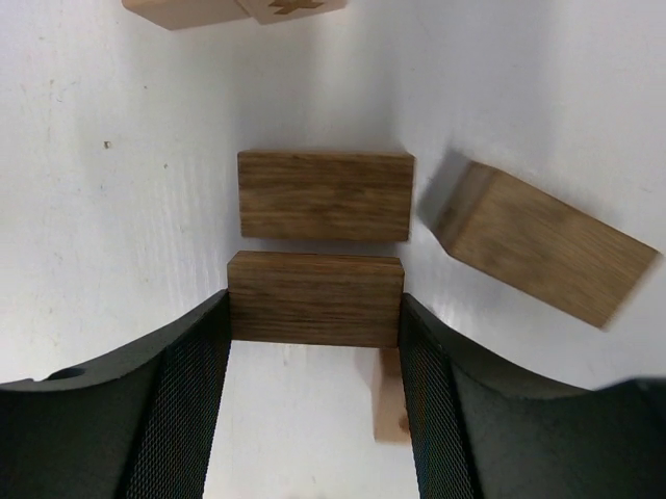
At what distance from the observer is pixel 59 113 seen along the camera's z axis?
5.82 inches

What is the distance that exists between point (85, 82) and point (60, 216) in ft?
0.174

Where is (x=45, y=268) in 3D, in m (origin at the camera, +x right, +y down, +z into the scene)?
(-0.119, 0.007, 0.167)

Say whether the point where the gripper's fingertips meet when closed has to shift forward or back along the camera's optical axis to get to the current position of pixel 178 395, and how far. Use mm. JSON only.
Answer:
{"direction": "back", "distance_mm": 54}

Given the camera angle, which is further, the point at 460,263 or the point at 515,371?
the point at 460,263

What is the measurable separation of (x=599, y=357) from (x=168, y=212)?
0.184 metres

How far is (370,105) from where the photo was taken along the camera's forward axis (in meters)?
0.142

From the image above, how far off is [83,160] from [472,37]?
14.6 centimetres

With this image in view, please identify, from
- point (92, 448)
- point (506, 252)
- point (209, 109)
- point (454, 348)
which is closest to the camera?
point (92, 448)

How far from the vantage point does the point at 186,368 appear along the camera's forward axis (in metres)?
0.100

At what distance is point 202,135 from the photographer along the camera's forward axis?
0.148 m

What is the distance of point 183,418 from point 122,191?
0.317 feet

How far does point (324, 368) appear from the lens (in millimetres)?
175

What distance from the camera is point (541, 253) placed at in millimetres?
124

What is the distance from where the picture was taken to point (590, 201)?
0.148 metres

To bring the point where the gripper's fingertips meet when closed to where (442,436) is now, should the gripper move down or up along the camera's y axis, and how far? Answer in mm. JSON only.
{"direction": "down", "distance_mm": 22}

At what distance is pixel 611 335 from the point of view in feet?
0.535

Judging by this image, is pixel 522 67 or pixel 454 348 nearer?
pixel 454 348

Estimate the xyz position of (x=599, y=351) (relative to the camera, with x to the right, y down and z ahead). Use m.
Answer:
(0.110, 0.041, 0.166)

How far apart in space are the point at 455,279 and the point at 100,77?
5.92 inches

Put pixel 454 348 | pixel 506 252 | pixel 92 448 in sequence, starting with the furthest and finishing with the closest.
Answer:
1. pixel 506 252
2. pixel 454 348
3. pixel 92 448

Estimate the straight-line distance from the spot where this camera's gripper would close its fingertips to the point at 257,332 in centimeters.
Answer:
2.3

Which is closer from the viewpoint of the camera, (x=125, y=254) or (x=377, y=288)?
(x=377, y=288)

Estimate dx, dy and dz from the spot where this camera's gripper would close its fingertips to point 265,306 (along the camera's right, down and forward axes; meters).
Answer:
(-0.017, 0.001, -0.010)

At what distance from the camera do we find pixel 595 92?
0.448ft

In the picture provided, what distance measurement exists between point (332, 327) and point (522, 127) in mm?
96

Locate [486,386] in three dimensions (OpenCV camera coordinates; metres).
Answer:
(0.026, 0.022, 0.068)
